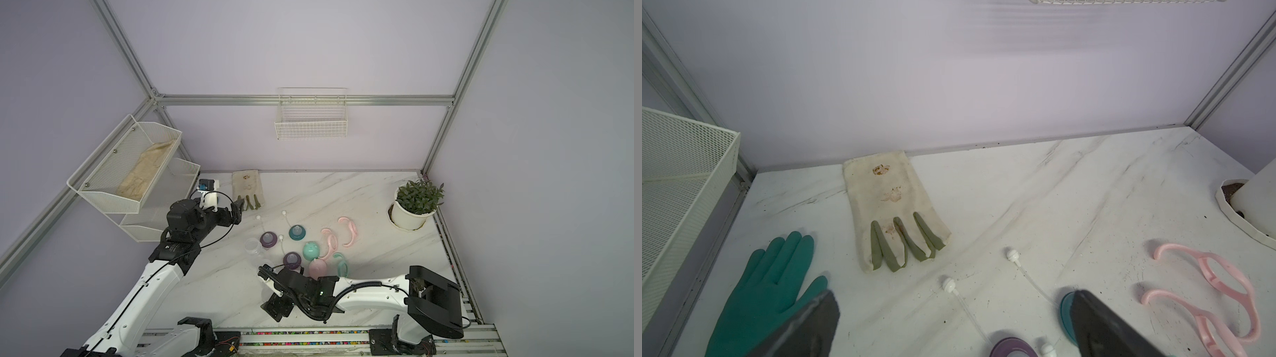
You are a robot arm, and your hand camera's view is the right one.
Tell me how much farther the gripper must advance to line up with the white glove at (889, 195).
around 0.314 m

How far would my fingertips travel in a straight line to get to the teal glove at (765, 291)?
around 0.354 m

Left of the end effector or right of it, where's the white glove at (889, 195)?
left

